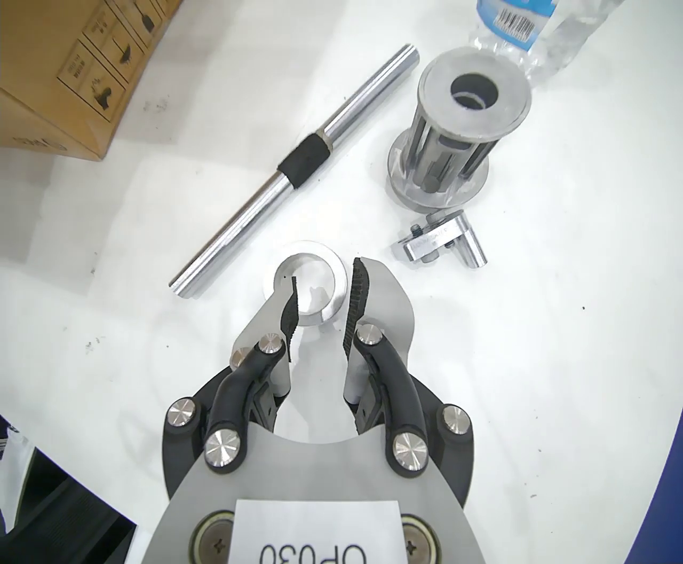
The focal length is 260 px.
### Guess how far the point at <417, 244> is from the lens. A rough figure will do. Tell me briefly.
Its depth is about 13 cm.

### Guess how far the point at <296, 167> is from the lens. A rough figure will do. Tell me briefly.
Its depth is about 16 cm.

### Guess how far the point at <367, 114> is from the lens. A rough figure will do. Tell me briefly.
Its depth is about 17 cm.

### Guess how far the point at <455, 375> is from the lens. A rough figure will do. Tell me briefly.
Its depth is about 14 cm.

